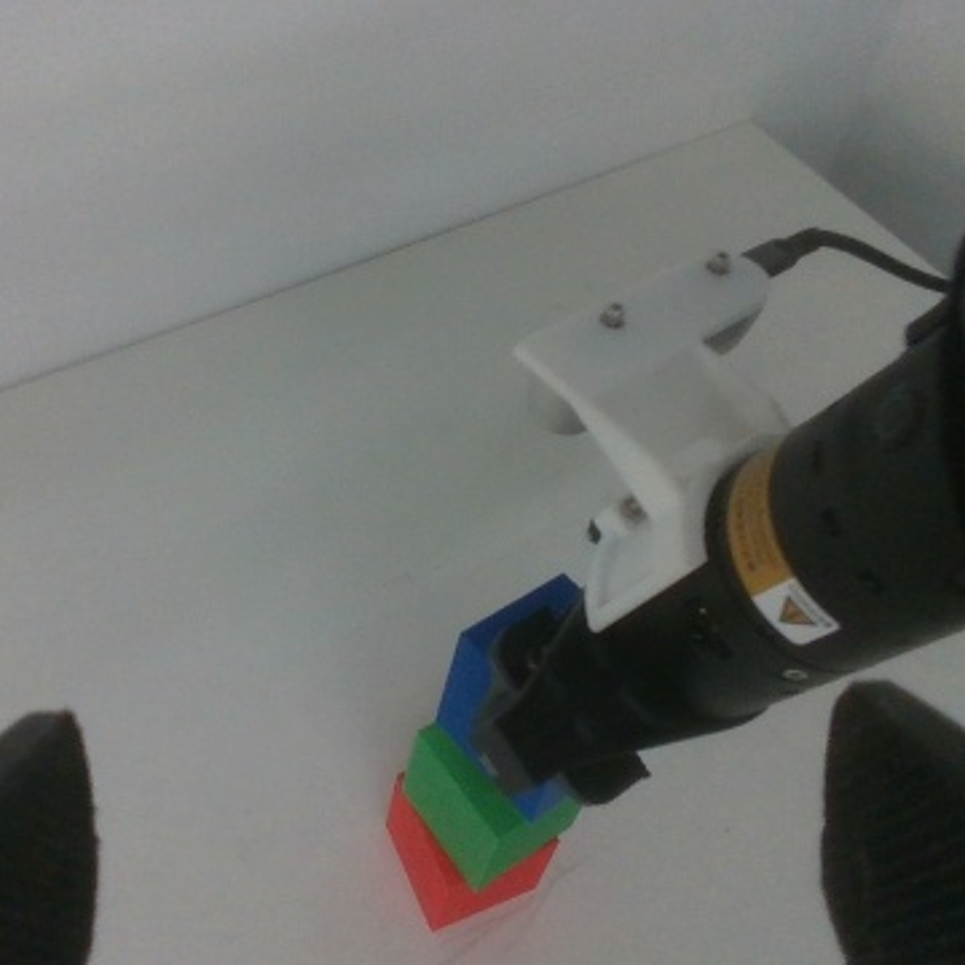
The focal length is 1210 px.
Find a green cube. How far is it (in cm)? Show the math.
Location: (486, 834)
Edges: (435, 723), (529, 854)
Apparent size = sqrt((529 - 435)^2 + (854 - 723)^2) = 161 px
Physical size ≈ 5.9 cm
Distance = focal length * physical size / apparent size = 1210 * 5.9 / 161 = 44.3 cm
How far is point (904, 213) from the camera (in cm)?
99.1
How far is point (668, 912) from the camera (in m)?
0.528
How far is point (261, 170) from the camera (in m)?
0.664
